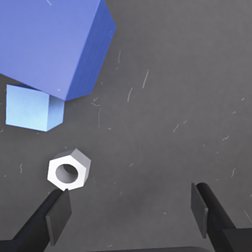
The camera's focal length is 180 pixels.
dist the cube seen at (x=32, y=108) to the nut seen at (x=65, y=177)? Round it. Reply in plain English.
Taking depth into account, the cube seen at (x=32, y=108) and the nut seen at (x=65, y=177) are 3 in apart.
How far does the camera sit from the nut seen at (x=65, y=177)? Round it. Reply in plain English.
Measured from the camera, the nut seen at (x=65, y=177) is 7 in away.
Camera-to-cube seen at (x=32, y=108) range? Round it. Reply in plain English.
From the viewpoint of this photo, the cube seen at (x=32, y=108) is 6 in away.
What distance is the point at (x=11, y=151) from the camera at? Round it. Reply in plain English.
By my estimate, the point at (x=11, y=151) is 7 in from the camera.
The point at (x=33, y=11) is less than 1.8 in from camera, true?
No
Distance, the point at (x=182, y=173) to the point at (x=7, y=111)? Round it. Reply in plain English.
As the crow flies, the point at (x=182, y=173) to the point at (x=7, y=111) is 6 in.
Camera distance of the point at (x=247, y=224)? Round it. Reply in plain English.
Relative to the camera, the point at (x=247, y=224) sits at a depth of 8 in.
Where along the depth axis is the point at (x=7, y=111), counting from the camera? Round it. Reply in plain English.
The image puts the point at (x=7, y=111) at a depth of 6 in.
